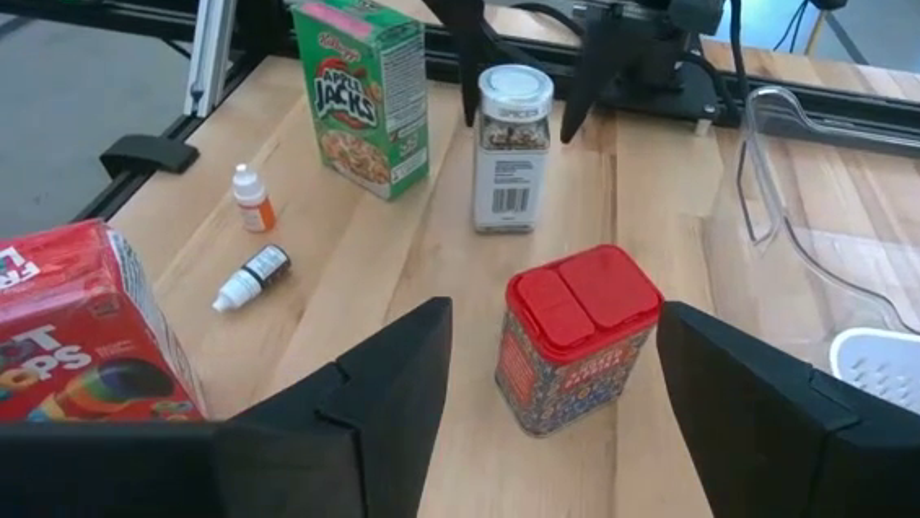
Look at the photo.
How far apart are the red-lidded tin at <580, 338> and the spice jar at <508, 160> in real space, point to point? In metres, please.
0.134 metres

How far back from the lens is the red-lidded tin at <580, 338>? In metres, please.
0.220 metres

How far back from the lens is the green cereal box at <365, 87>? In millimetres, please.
321 millimetres

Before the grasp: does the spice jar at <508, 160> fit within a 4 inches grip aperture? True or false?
true

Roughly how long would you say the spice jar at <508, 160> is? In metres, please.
0.111 metres

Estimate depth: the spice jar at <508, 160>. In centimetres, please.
31.8 centimetres

